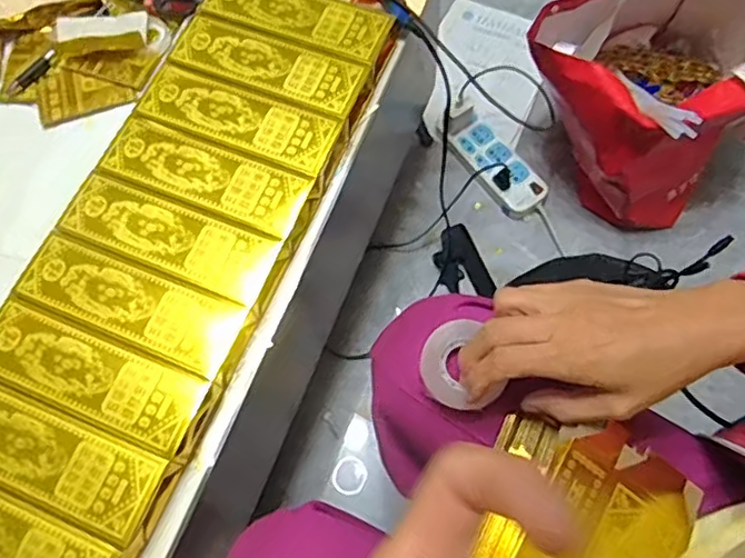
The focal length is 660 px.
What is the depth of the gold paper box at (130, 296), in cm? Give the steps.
Opposite edges: (32, 258), (231, 346)
Physical size: about 18.9 cm
Size in the image = sqrt((231 - 32)^2 + (346 - 258)^2) = 218 px
Distance = focal length * physical size / size in the image = 660 * 18.9 / 218 = 57.2 cm
